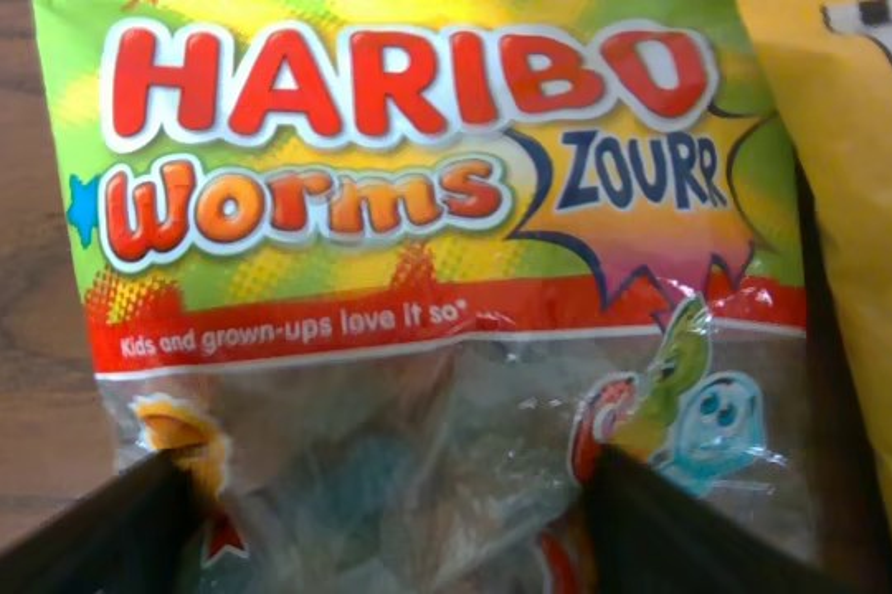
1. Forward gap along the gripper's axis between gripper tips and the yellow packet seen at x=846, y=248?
Approx. 1.5cm.
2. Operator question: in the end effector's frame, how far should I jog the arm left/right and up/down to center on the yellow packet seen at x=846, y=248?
Right by 8.1cm, up by 4.0cm.
